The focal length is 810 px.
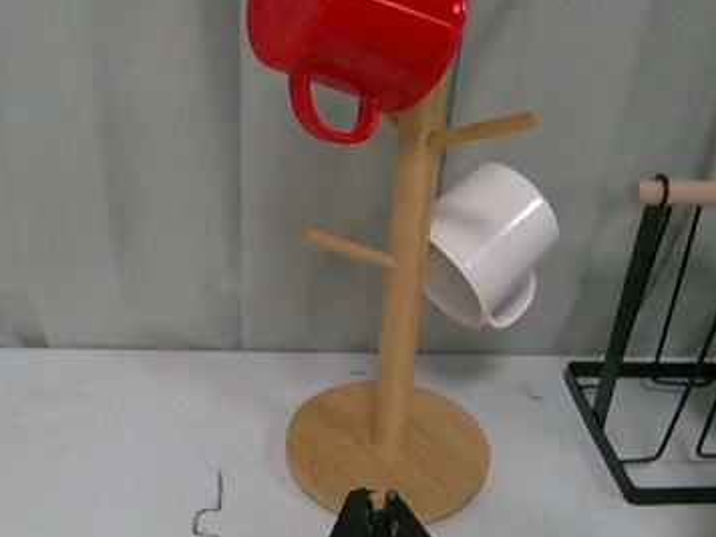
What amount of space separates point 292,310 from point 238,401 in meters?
0.07

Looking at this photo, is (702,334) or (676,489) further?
(702,334)

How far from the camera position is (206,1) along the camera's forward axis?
17.49 inches

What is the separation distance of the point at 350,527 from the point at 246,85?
0.40 metres

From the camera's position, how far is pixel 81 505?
44.9 centimetres

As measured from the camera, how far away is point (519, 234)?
443 millimetres

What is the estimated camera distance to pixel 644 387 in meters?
0.58

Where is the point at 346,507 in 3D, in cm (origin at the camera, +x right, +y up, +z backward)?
(-0.1, -2.7, -9.1)

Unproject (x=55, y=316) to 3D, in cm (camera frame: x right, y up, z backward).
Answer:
(-21.7, -3.4, -55.7)

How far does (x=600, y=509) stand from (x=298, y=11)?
1.089 feet

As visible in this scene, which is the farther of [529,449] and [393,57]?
[529,449]

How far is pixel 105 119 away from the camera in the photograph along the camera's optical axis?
0.47 m

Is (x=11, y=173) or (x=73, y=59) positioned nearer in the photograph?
(x=73, y=59)

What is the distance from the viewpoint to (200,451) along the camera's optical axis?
496 mm

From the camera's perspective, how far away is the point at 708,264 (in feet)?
1.78

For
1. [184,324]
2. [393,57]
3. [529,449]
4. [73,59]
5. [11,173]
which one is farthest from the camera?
[184,324]

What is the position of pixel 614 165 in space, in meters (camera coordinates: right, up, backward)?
(0.158, 0.063, -0.520)

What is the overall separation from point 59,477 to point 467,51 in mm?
346

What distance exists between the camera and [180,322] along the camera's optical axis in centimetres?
56.7

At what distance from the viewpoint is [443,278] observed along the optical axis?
1.511 ft

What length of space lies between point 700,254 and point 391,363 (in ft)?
0.74

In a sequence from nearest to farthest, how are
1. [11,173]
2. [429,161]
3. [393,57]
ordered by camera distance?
[393,57] < [429,161] < [11,173]

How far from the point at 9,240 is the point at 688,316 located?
46.3cm
